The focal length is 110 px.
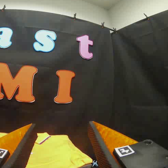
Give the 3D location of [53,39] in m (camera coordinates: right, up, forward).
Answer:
(-0.266, 0.481, 0.946)

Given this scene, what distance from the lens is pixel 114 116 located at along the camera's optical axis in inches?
43.38

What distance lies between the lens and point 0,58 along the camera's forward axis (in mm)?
699

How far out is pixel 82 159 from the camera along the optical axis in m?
0.298

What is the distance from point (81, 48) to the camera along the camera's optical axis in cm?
105.7

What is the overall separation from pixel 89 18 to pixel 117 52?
113.1 centimetres

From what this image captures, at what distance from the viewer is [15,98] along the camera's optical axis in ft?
2.454

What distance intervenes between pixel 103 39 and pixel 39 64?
31.72 inches

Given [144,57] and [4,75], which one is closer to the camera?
[4,75]

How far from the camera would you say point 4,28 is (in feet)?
2.388

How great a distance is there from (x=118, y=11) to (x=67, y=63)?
1.734m

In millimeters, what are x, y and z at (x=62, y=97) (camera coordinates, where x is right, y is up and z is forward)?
(-180, -131, 944)

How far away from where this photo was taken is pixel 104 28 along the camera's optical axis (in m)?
1.237

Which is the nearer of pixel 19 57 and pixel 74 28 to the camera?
pixel 19 57

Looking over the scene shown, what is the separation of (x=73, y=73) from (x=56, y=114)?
43.8 centimetres

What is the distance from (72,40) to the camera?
40.58 inches

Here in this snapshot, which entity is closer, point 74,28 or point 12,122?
point 12,122
